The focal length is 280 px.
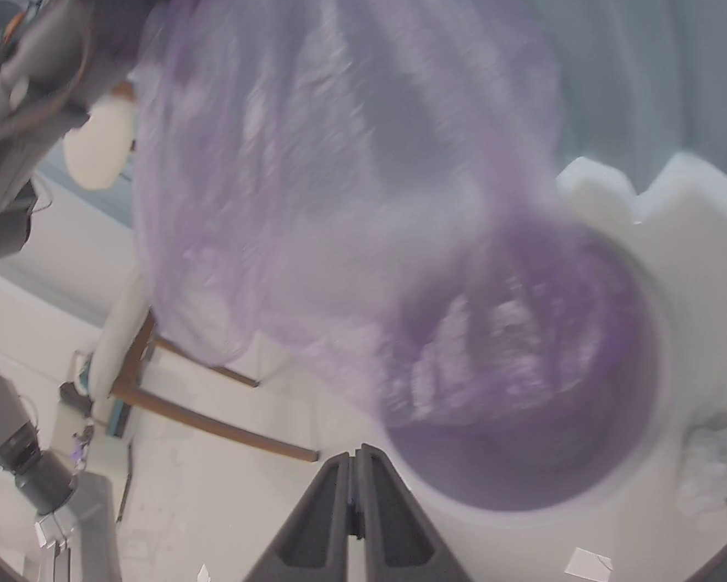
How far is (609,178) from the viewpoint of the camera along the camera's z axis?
0.367m

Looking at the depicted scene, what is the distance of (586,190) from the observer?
0.392 meters

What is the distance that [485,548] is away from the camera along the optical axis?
0.258m

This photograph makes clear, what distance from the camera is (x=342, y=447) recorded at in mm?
505

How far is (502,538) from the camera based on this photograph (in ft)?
0.831
